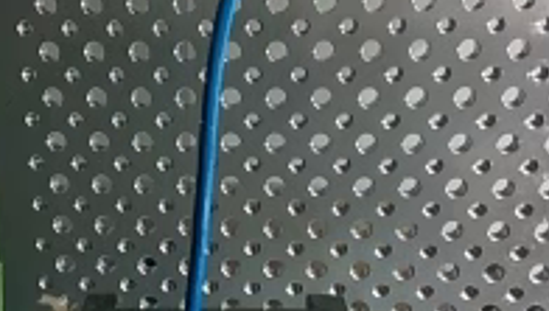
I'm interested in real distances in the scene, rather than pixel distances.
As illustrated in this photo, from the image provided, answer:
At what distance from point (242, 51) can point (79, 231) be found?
0.371 ft

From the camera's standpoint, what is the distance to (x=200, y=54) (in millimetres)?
371

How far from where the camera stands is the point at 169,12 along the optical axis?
367 mm

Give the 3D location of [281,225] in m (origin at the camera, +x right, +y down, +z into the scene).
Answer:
(0.003, 0.032, 0.392)

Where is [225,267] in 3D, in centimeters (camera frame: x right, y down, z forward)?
(-2.3, 5.3, 39.9)

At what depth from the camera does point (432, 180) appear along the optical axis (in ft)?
1.259

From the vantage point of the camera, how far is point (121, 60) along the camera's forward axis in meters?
0.372

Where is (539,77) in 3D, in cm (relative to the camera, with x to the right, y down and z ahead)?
(11.2, -3.2, 37.7)

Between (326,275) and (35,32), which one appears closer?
(35,32)

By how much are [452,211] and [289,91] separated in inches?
3.60

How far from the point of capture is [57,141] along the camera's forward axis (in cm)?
38.2

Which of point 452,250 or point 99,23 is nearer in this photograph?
point 99,23

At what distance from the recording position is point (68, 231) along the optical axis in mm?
390

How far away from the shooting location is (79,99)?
376 millimetres

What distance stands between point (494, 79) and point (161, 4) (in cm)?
14.6

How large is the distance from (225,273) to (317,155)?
72 millimetres

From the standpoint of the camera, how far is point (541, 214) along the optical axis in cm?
38.8

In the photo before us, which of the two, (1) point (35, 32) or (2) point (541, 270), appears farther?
(2) point (541, 270)

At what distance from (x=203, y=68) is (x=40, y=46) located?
0.237ft

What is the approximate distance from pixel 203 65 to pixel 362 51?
6.9 centimetres

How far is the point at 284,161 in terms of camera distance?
1.254ft
